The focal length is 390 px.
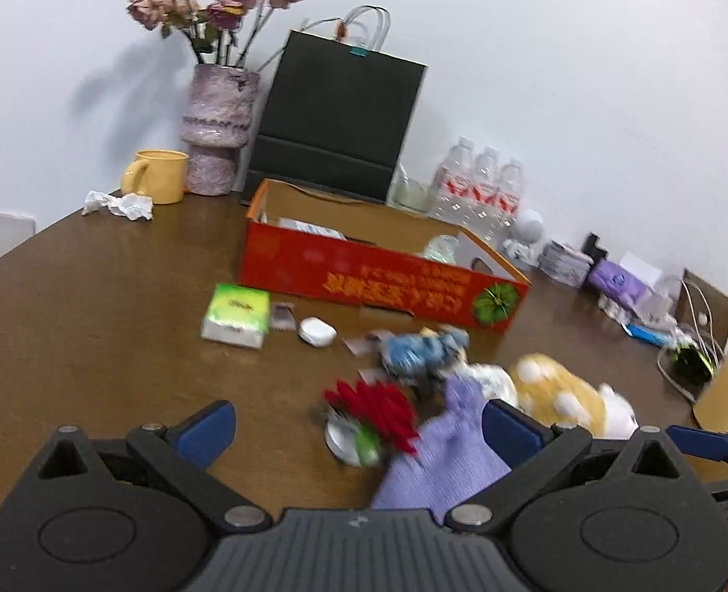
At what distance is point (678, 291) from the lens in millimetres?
871

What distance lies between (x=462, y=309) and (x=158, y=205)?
0.477 meters

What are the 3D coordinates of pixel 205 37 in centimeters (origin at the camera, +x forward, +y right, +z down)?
(52.8, -27.6, -45.6)

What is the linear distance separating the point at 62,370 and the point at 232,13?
0.523 metres

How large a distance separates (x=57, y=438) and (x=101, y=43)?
0.909 meters

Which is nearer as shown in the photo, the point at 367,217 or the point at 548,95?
the point at 367,217

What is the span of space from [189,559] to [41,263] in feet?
1.361

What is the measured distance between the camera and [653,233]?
89.5 cm

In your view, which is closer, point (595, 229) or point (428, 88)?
point (428, 88)

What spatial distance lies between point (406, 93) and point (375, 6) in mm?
212

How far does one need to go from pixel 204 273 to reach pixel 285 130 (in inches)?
13.62

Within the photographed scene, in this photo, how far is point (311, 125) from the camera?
0.615 meters

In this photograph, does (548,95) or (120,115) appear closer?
(120,115)

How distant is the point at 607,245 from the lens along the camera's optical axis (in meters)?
0.900

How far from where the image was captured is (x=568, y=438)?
3.29 inches

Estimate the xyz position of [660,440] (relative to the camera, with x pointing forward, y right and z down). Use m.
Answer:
(0.071, 0.075, 0.036)

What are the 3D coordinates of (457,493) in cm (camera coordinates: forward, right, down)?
(19.3, 5.3, 11.0)

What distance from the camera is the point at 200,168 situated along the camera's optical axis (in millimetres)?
622

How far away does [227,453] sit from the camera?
20.0cm

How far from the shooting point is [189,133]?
1.913 feet

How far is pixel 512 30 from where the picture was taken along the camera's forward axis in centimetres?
64.9

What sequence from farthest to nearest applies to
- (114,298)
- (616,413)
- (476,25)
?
(476,25) > (114,298) > (616,413)

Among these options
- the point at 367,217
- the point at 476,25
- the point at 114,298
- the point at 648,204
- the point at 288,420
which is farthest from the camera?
the point at 648,204
